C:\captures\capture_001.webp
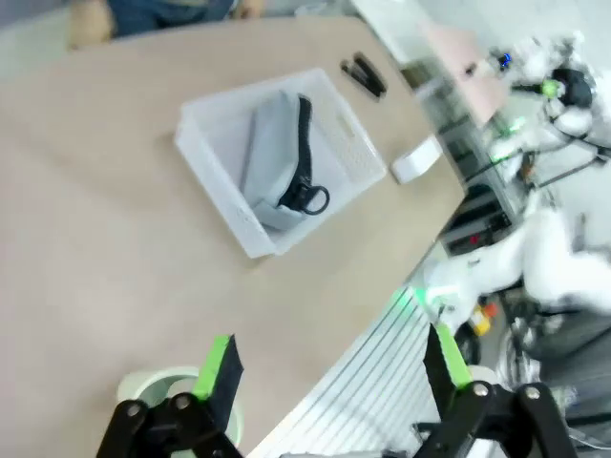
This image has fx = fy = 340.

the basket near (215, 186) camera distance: 419 mm
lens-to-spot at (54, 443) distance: 247 mm
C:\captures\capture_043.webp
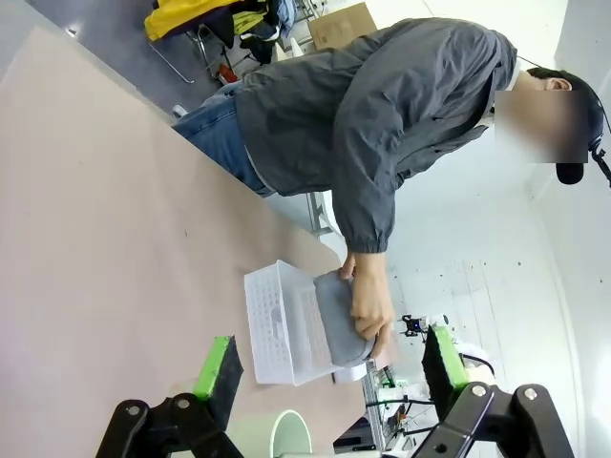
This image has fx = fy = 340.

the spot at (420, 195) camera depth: 3603 mm
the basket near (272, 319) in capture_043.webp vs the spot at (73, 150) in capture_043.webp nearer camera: The spot at (73, 150) in capture_043.webp
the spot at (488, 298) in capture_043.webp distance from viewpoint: 3257 mm
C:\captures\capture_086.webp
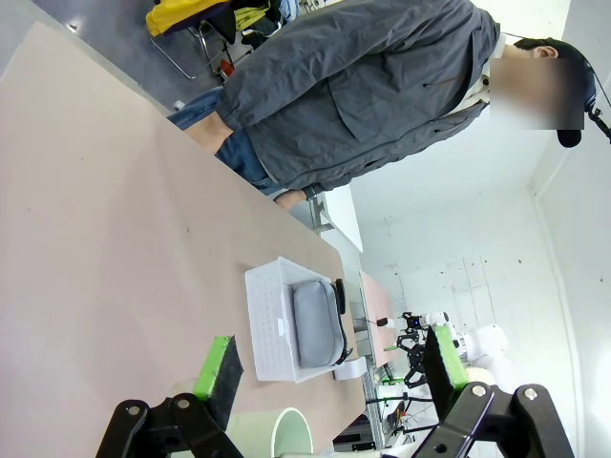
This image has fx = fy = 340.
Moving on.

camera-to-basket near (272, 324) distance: 560 mm
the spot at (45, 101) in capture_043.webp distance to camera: 272 mm
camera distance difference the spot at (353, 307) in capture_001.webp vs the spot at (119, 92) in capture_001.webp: 160 mm
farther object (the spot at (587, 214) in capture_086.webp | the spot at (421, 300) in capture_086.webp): The spot at (421, 300) in capture_086.webp
